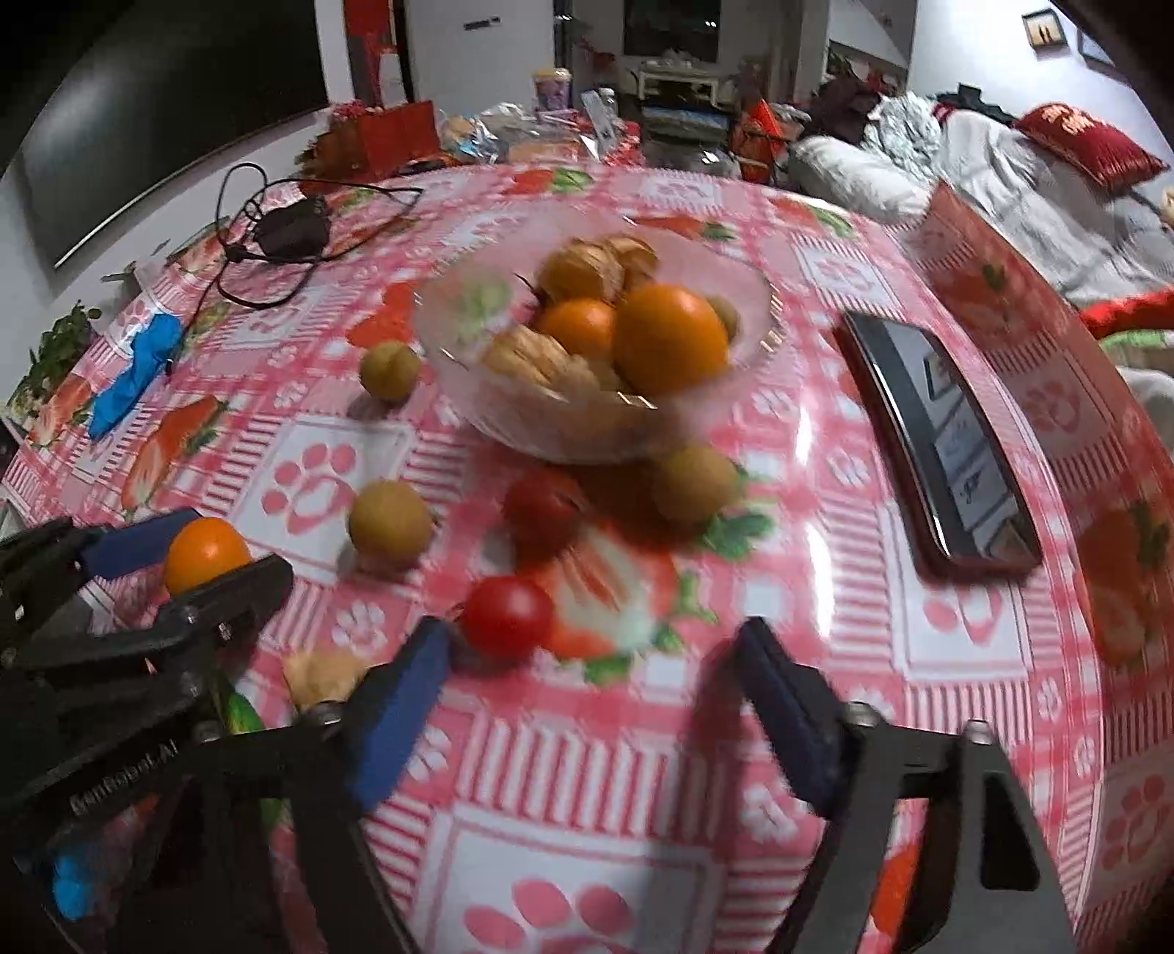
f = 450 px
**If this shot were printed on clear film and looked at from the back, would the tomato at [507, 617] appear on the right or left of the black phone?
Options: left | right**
right

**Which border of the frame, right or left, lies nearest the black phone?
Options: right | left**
right

